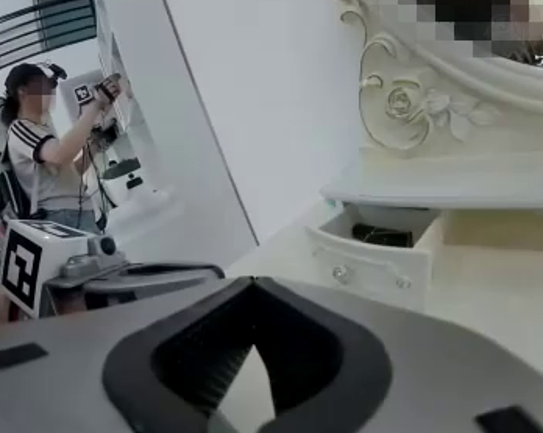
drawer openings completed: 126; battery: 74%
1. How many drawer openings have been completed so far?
So far, 126 drawer openings have been completed.
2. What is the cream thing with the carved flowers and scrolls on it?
It looks like an ornate dressing table with a mirror.
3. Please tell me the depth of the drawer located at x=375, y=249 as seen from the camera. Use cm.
23.9cm
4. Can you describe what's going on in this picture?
A gripper is in front of an ornate cream-coloured piece of furniture with a small drawer pulled open and a dark object inside. On the left, a person in a cap and a pale top with dark stripes on the sleeve is holding up a device, and there are black-and-white square markers on some of the equipment.
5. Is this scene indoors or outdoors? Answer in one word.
Indoors
